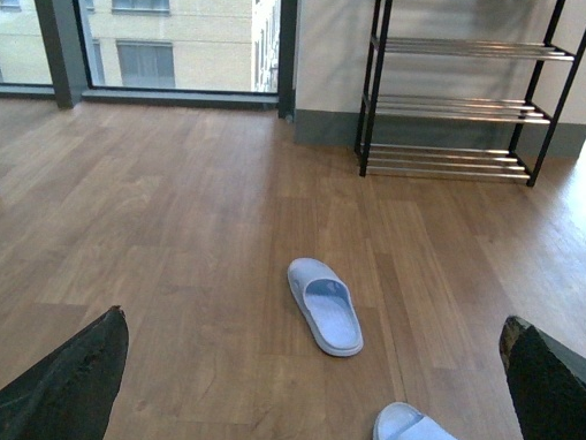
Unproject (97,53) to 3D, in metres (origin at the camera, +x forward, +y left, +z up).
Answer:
(1.914, 0.832, 0.707)

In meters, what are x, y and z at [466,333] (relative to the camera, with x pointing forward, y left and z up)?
(0.805, -0.300, -0.197)

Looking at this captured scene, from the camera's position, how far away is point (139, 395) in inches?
25.92

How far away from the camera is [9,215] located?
1077 mm

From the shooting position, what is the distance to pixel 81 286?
33.68 inches

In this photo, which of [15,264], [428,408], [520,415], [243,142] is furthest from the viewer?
[243,142]

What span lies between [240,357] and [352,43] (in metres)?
0.981

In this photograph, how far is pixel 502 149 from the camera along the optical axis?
59.06 inches

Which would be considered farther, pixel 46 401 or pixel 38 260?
pixel 38 260

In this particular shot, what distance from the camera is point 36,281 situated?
34.00 inches

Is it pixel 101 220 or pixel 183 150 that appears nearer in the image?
pixel 101 220

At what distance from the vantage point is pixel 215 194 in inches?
47.32

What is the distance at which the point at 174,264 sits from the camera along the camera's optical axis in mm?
929

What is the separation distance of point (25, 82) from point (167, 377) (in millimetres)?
1831

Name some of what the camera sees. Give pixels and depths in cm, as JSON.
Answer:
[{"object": "silver-barred shoe rack", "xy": [471, 48], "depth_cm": 128.9}]

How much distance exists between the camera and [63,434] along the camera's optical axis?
7.3cm

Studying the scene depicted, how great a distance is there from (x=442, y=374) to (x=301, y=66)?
0.980 meters

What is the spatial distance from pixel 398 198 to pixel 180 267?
0.593 m
